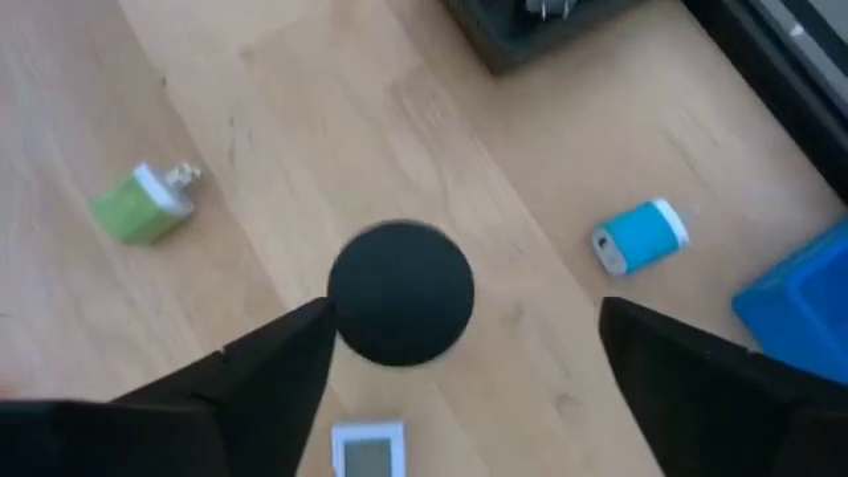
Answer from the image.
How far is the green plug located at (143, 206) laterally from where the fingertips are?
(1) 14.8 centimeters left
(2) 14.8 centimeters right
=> (1)
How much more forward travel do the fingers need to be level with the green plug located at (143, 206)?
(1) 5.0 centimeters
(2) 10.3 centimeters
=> (2)
